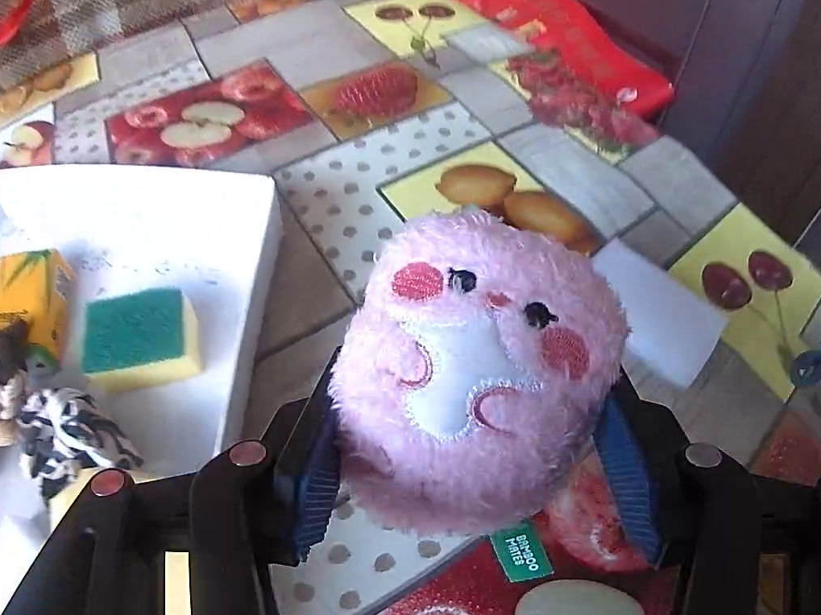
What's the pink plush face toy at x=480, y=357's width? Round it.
To fit around the pink plush face toy at x=480, y=357, the fingers should spread 5 cm.
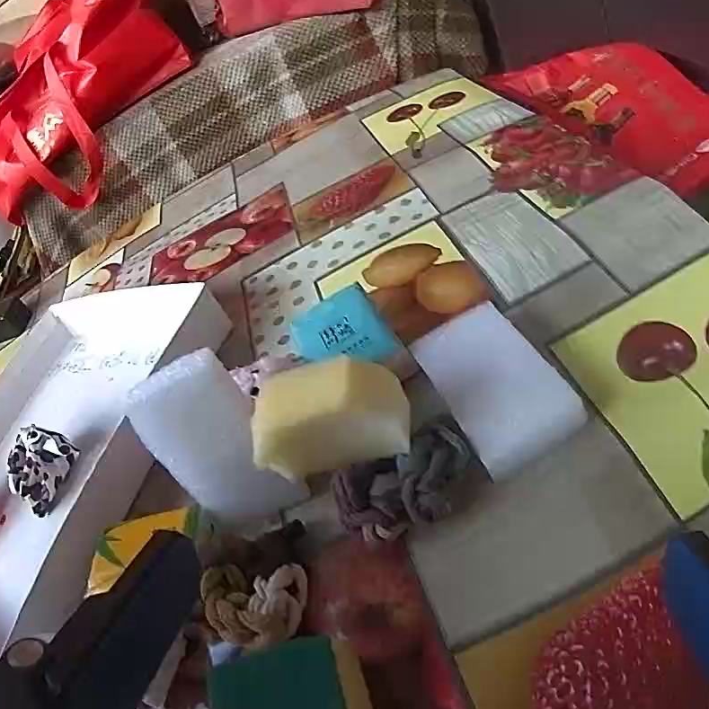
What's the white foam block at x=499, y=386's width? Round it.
To fit around the white foam block at x=499, y=386, the fingers should spread 5 cm.
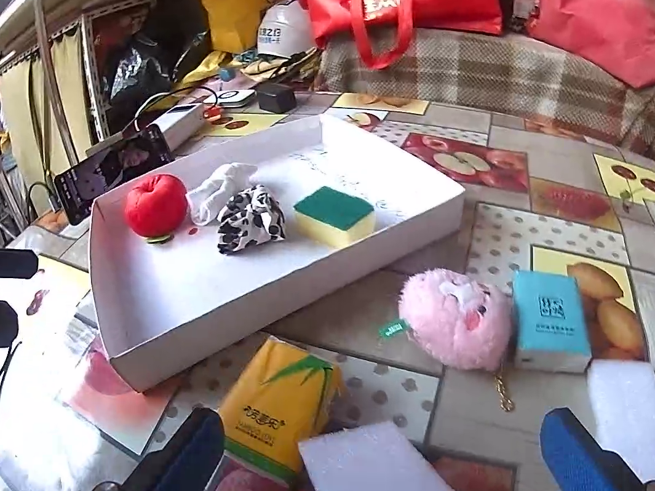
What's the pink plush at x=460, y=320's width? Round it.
To fit around the pink plush at x=460, y=320, the fingers should spread 7 cm.
